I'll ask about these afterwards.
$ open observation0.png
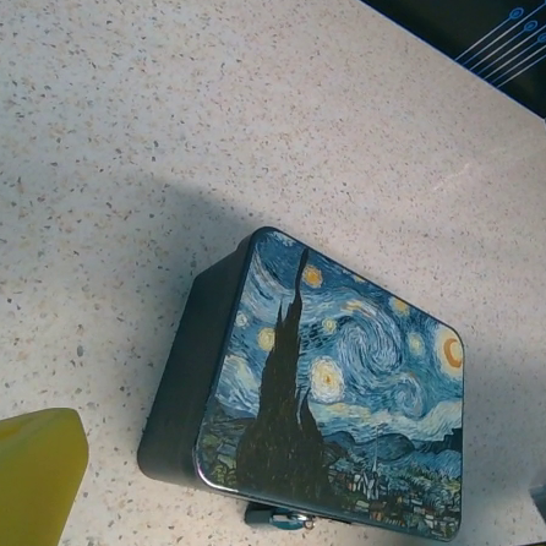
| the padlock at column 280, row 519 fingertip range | 19 cm. |
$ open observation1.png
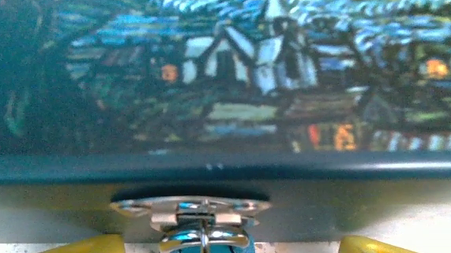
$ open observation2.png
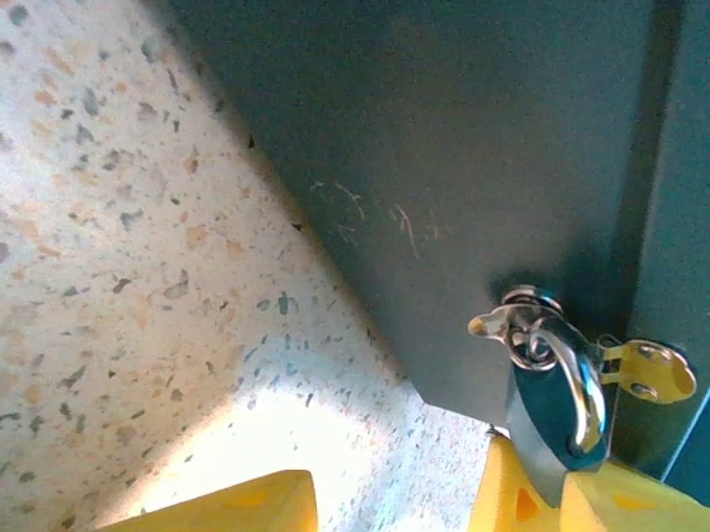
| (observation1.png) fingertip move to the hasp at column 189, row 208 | Left by 1 cm, up by 3 cm, back by 2 cm. |
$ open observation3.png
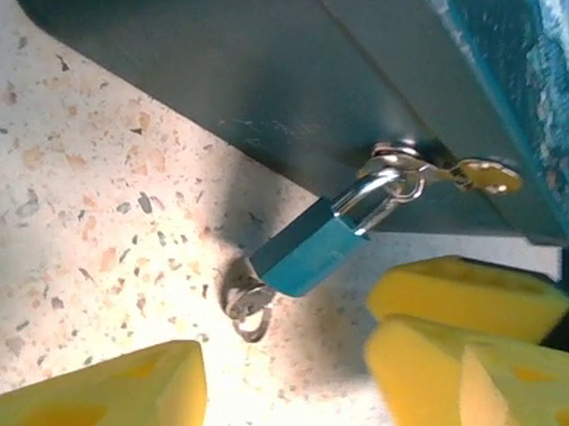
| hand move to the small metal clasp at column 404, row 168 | Right by 2 cm, up by 1 cm, forward by 5 cm. |
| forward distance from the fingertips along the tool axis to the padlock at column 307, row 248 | 4 cm. |
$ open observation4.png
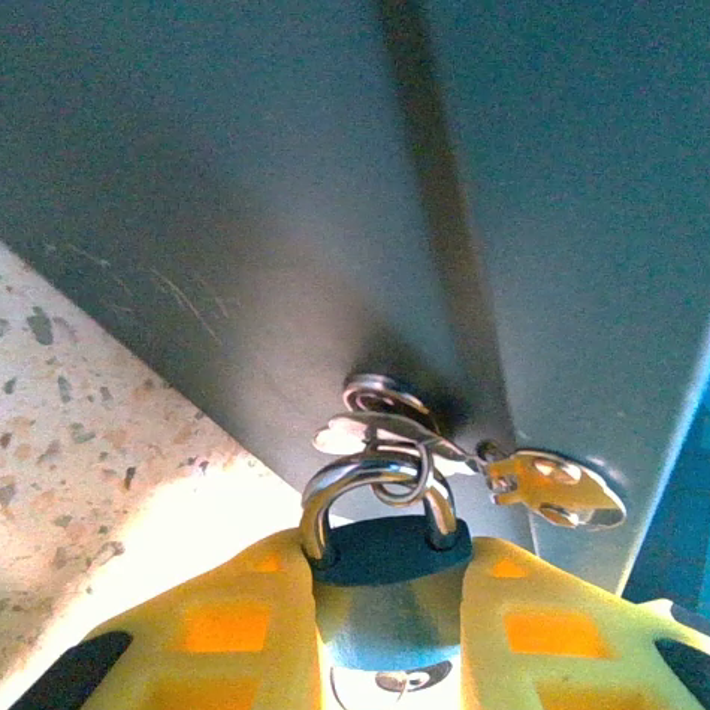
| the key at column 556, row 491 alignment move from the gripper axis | Right by 2 cm, up by 2 cm. |
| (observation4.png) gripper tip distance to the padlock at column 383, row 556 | 1 cm. |
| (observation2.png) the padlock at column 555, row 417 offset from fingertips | Right by 2 cm, up by 1 cm, forward by 1 cm. |
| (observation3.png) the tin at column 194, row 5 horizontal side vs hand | Left. |
